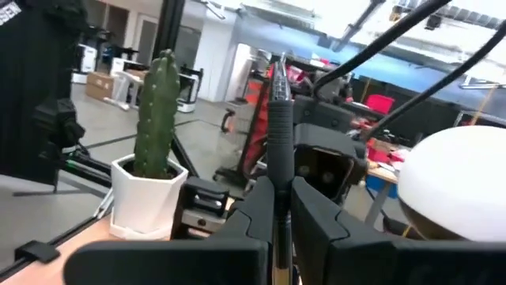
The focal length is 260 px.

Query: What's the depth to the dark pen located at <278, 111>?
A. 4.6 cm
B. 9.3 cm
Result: B
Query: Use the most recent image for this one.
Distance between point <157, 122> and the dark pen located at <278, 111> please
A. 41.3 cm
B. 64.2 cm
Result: A
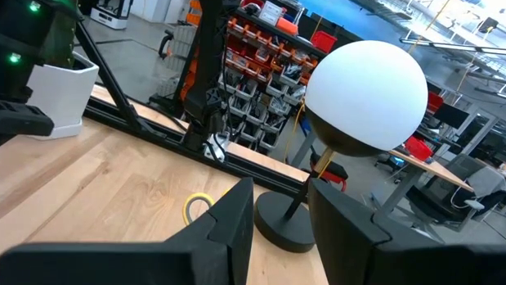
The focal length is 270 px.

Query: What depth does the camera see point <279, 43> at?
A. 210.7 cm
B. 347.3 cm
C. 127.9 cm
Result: A
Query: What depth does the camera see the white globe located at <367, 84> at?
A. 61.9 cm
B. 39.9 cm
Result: B
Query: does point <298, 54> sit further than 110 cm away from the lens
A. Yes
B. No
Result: A
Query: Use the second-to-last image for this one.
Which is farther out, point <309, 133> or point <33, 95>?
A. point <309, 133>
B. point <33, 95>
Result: B
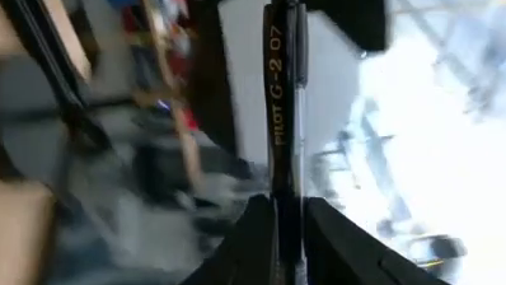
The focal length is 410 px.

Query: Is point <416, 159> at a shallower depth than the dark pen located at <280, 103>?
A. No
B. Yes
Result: A
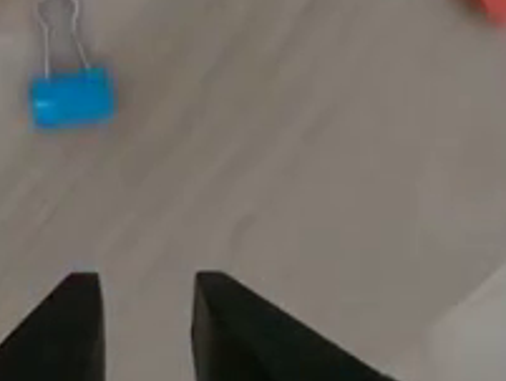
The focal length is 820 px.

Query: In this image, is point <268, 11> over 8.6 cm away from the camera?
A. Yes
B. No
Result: A
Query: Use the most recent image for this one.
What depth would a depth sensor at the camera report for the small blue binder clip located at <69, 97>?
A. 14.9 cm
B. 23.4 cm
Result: A
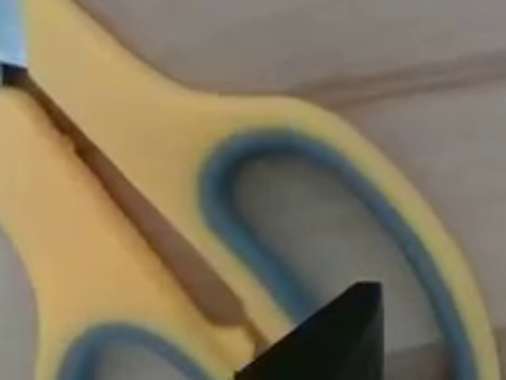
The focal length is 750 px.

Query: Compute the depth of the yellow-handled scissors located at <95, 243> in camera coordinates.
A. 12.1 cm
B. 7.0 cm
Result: A
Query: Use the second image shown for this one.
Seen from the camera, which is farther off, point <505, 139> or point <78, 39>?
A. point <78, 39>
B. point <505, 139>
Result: B
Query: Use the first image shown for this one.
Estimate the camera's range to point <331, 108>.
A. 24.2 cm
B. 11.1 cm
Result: A
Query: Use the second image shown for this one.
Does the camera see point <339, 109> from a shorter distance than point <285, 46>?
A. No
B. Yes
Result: B
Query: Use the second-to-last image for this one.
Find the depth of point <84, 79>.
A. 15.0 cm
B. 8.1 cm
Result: A
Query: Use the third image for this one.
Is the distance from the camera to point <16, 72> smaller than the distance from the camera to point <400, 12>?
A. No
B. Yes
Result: B
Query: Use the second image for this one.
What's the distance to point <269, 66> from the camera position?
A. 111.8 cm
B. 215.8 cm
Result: B
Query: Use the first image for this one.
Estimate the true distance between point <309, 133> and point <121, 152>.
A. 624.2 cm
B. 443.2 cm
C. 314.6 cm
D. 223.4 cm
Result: C
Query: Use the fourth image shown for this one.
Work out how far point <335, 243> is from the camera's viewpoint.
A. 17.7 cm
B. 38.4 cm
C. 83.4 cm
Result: A
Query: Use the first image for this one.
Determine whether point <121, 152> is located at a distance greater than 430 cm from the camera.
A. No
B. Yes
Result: A
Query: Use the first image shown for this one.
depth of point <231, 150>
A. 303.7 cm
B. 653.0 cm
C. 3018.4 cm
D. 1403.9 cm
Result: A
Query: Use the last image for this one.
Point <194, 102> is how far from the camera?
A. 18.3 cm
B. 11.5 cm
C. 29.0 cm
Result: B
